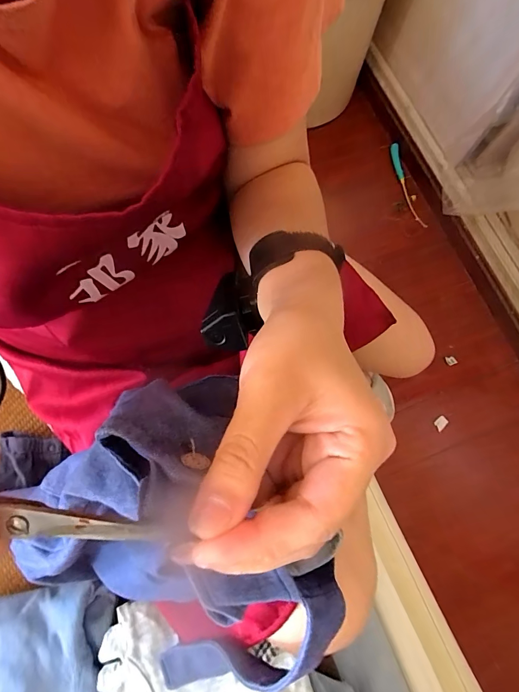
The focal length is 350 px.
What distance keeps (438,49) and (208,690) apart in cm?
131.1

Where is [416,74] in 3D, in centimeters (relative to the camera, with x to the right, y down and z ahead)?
(43.6, -75.5, 97.4)

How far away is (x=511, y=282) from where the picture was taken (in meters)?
0.909

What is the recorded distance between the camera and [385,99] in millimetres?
1075

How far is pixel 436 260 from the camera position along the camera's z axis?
1050mm

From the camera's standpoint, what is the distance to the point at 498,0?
0.732 meters

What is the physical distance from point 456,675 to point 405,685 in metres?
0.172

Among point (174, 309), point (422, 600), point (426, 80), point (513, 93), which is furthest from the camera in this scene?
point (426, 80)

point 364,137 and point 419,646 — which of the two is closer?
point 419,646

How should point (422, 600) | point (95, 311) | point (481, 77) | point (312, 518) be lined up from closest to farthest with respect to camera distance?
1. point (312, 518)
2. point (95, 311)
3. point (422, 600)
4. point (481, 77)

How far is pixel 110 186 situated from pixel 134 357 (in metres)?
0.177

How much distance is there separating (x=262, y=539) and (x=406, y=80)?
1.283 metres

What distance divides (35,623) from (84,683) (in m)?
0.074

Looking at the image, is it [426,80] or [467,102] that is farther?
[426,80]

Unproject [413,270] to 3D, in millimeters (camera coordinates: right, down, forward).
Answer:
(487, -240, 1107)

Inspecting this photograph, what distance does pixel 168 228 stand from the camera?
0.279 m

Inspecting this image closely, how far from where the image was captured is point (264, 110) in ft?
0.797

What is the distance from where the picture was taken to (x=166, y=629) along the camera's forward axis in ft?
1.121

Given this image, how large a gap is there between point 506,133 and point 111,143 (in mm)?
987

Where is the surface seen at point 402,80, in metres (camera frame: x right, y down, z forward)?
(0.414, -0.767, 1.013)

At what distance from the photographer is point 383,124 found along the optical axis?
3.618ft

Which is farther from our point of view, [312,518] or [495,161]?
[495,161]

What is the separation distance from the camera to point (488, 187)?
89.5cm
